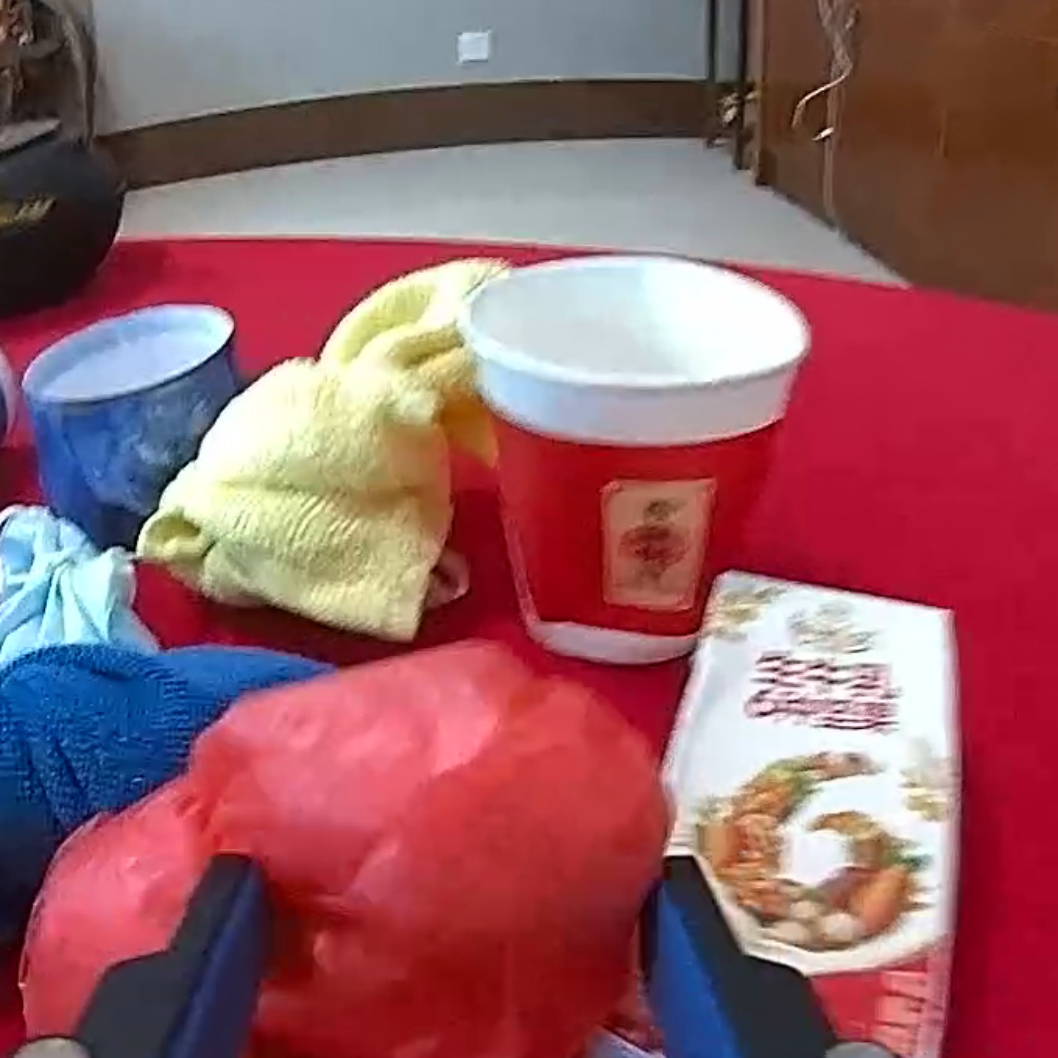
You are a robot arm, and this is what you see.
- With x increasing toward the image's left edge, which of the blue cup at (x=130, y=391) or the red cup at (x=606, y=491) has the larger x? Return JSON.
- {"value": "the blue cup"}
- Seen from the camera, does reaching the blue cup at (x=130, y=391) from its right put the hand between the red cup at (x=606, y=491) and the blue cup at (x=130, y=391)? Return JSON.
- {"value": "yes"}
